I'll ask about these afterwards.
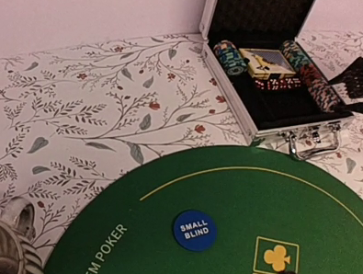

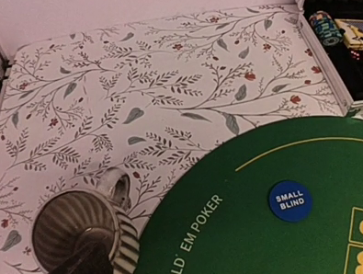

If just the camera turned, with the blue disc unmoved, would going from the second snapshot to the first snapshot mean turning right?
yes
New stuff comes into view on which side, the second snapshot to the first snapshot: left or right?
right
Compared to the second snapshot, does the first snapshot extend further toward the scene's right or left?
right
